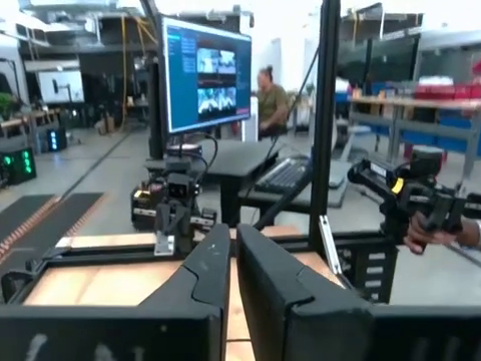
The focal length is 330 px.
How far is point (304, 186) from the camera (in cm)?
84.9
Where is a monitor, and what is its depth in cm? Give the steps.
Pixel: (206, 51)
Endpoints: (206, 26), (206, 126)
Apparent span = 126 - 26 = 100 px
Physical span ~ 39.3 cm
Distance from the camera = focal length * physical span / apparent span = 330 * 39.3 / 100 = 129.7 cm
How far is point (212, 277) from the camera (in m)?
0.067
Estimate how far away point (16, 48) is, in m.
5.603
